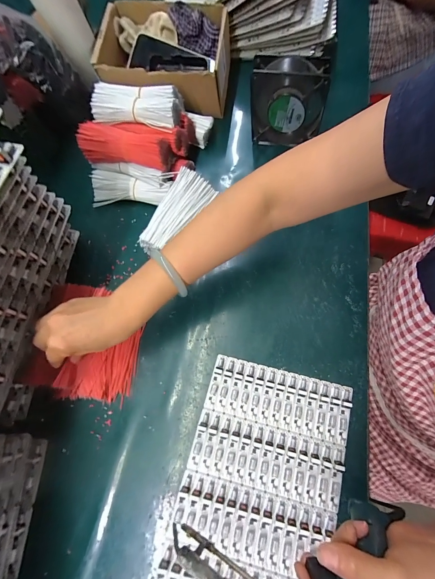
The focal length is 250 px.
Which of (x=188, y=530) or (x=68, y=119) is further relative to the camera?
(x=68, y=119)

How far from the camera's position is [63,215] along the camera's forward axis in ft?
1.296

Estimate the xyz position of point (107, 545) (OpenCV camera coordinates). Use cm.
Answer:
(-12.8, 30.9, 28.8)

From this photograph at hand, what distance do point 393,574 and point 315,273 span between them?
0.332 meters

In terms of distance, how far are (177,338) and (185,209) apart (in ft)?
0.695

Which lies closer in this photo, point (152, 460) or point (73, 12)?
point (152, 460)

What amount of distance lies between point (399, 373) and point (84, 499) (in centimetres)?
40.5

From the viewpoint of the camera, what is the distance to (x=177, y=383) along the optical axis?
356 millimetres

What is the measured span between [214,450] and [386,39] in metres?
1.182

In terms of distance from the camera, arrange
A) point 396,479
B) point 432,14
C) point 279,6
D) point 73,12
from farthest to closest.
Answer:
point 432,14 > point 279,6 > point 73,12 > point 396,479

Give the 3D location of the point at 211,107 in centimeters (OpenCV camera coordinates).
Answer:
(-0.3, -33.6, 50.9)

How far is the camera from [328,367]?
1.082 feet

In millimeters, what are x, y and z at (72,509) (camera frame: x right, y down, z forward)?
(-177, 279, 311)

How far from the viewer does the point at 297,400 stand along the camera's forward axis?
0.320 metres

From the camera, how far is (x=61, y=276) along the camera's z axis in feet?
1.377

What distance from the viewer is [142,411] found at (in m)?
0.344

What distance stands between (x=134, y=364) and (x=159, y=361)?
1.36 inches

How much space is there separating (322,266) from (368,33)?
2.817ft

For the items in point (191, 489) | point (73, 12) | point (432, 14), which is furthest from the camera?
point (432, 14)

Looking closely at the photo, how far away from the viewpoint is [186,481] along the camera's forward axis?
0.981 feet

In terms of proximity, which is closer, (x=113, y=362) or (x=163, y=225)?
(x=113, y=362)

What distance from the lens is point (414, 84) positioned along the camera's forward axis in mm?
191

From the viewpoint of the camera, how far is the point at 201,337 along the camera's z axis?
374mm
